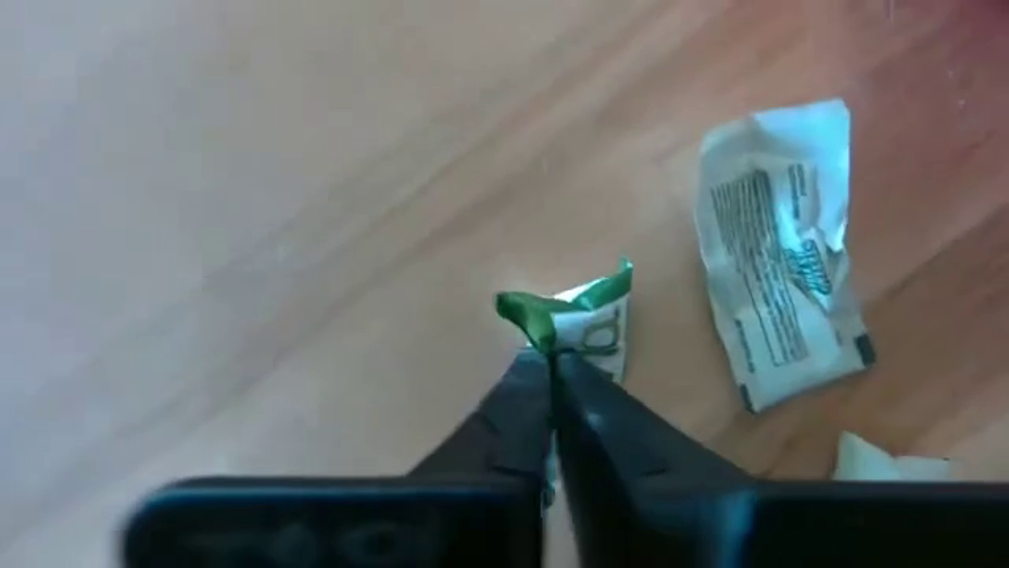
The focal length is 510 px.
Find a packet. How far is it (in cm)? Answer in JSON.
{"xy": [773, 198], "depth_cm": 10.5}
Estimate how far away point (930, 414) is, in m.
0.12
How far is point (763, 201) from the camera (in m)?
0.10
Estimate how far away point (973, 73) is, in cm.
10.8
